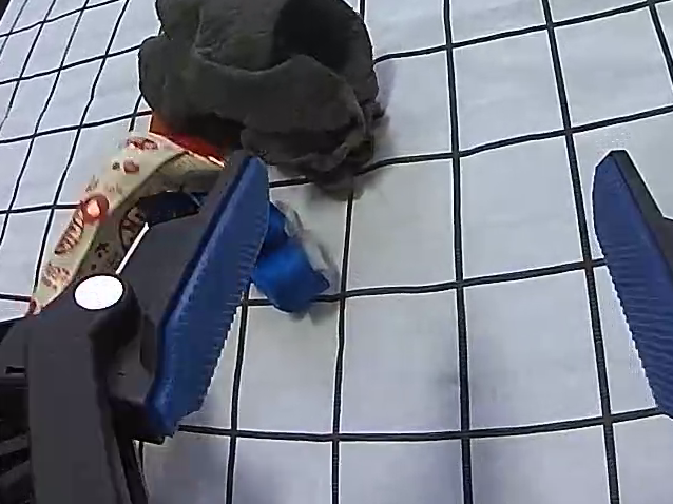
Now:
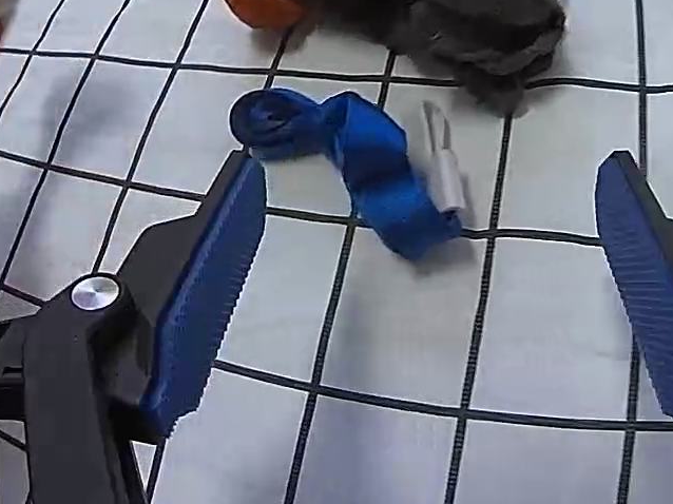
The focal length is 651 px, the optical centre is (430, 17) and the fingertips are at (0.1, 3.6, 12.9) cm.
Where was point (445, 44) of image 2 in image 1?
[276, 156]
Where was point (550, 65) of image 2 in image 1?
[373, 152]
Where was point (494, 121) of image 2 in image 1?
[339, 205]
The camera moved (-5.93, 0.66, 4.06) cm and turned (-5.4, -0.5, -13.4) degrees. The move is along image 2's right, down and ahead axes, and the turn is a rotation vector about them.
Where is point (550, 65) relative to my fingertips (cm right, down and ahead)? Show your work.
In image 1: (373, 152)
Lens distortion: small
Corrected for the turn = (373, 152) rotated by (5.4, 0.5, 13.4) degrees = (357, 74)
Parallax in x = 357 - 550 = -193 px
Pixels from centre = 357 - 430 = -73 px
Depth = (focal length · move right - pixels from centre · move ahead) / parallax = (651 · (-5.93) - (-73) · 4.06) / (-193) = (-3860.43 - (-296.38)) / (-193) = -3564.05 / (-193) = 18.5 cm
Right of the camera = (x - centre x) · depth / focal length = (550 - 430) · 18.5 / 651 = 3.4 cm
Down from the camera = (y - centre y) · depth / focal length = (65 - 17) · 18.5 / 651 = 1.4 cm
Offset = (right, down, depth) - fingertips = (3.4, 1.4, 18.5) - (0.1, 3.6, 12.9) = (3.3, -2.2, 5.6) cm
Between the fingers? no
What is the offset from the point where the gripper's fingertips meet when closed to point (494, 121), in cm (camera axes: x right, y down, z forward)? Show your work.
In image 1: (339, 205)
Lens distortion: small
Corrected for the turn = (339, 205) rotated by (5.4, 0.5, 13.4) degrees = (313, 116)
Parallax in x = 313 - 494 = -181 px
Pixels from centre = 313 - 430 = -117 px
Depth = (focal length · move right - pixels from centre · move ahead) / parallax = (651 · (-5.93) - (-117) · 4.06) / (-181) = (-3860.43 - (-475.02)) / (-181) = -3385.41 / (-181) = 18.7 cm
Right of the camera = (x - centre x) · depth / focal length = (494 - 430) · 18.7 / 651 = 1.8 cm
Down from the camera = (y - centre y) · depth / focal length = (121 - 17) · 18.7 / 651 = 3.0 cm
Offset = (right, down, depth) - fingertips = (1.8, 3.0, 18.7) - (0.1, 3.6, 12.9) = (1.7, -0.6, 5.8) cm
Between the fingers? no
